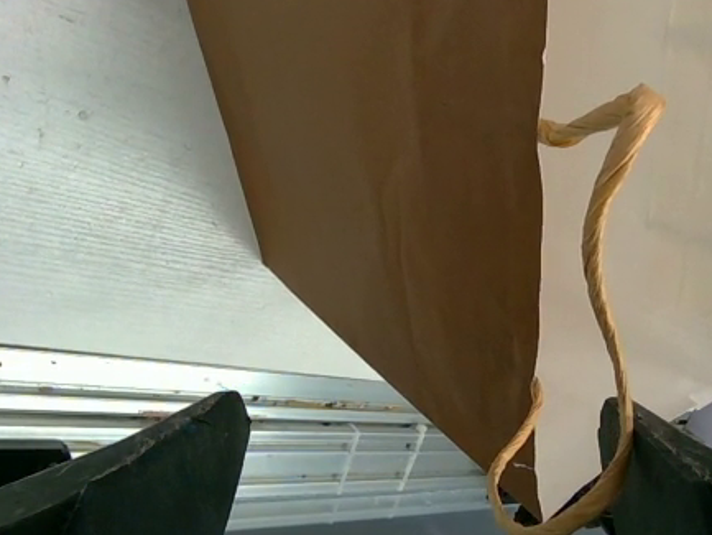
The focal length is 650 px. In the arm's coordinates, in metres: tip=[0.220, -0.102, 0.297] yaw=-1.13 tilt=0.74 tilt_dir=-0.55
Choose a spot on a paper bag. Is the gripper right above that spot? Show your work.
Paper bag: pixel (377, 63)
Where the gripper would land: (121, 164)
Error right in the picture ≈ 0.046 m
Error up in the picture ≈ 0.064 m
Picture right, in the arm's axes = (cos(yaw), sin(yaw)) = (cos(-1.13), sin(-1.13)) = (0.427, -0.904)
Picture up, in the arm's axes = (-sin(yaw), cos(yaw)) = (0.904, 0.427)
Move = error right * picture right + error up * picture up = 0.046 * (0.427, -0.904) + 0.064 * (0.904, 0.427) = (0.077, -0.014) m
Goal = tip + move = (0.220, -0.102) + (0.077, -0.014) = (0.297, -0.116) m
Distance to move = sqrt(0.077^2 + (-0.014)^2) = 0.078 m
Lined up (within 0.02 m)? 0.078 >= 0.02, so no
